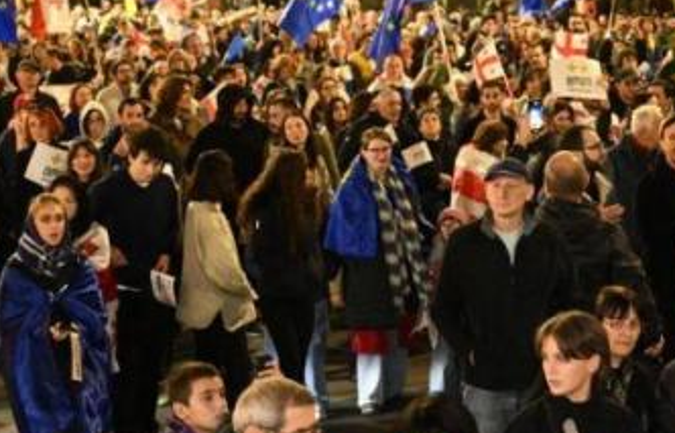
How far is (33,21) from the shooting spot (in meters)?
24.9

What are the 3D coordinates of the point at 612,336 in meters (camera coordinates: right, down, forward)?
(0.97, 0.42, 7.51)

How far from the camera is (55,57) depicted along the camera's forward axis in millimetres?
22493

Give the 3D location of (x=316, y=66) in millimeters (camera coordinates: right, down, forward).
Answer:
(-232, -1635, 23229)

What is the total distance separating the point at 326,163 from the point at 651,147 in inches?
91.2

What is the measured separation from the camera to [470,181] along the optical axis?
11.7 metres

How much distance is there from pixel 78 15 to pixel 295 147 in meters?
35.0

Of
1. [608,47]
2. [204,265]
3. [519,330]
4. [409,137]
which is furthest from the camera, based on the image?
[608,47]

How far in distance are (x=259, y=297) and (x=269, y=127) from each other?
8.55ft

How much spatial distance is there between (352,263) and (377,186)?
1.51 feet

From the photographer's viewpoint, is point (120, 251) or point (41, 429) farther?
point (120, 251)

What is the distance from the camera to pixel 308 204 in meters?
11.5

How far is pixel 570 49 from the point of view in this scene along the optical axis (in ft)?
57.5

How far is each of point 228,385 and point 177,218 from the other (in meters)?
0.91

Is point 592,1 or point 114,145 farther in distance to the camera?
point 592,1

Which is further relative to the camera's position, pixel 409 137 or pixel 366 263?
pixel 409 137

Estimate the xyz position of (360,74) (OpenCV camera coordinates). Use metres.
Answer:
(0.24, -1.47, 22.01)

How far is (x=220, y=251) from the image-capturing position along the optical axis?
1091cm

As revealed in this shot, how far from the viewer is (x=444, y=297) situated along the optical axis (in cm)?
873

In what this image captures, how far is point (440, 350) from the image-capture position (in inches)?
454

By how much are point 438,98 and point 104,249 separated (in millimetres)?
6323

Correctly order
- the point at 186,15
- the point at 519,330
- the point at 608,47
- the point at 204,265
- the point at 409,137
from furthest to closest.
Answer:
the point at 186,15
the point at 608,47
the point at 409,137
the point at 204,265
the point at 519,330

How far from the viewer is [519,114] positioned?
15.1m
